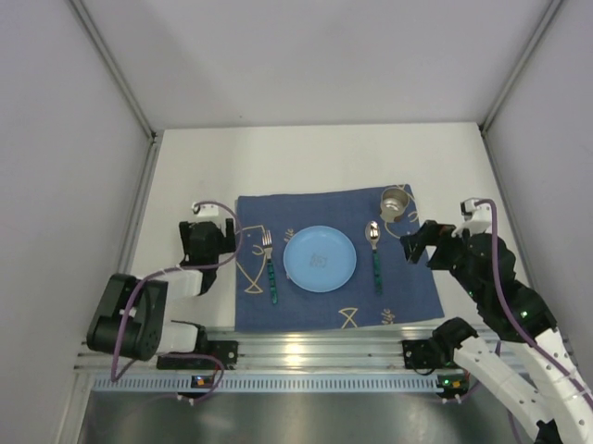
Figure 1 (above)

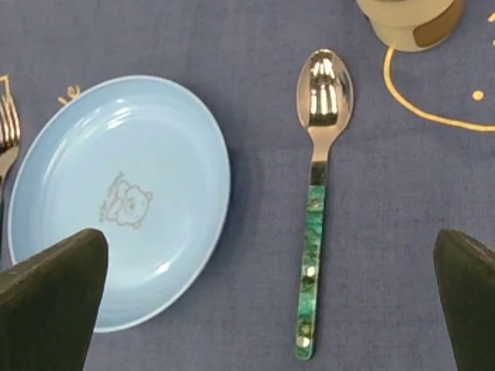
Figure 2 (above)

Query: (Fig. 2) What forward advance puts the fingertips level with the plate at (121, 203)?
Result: 17.9 cm
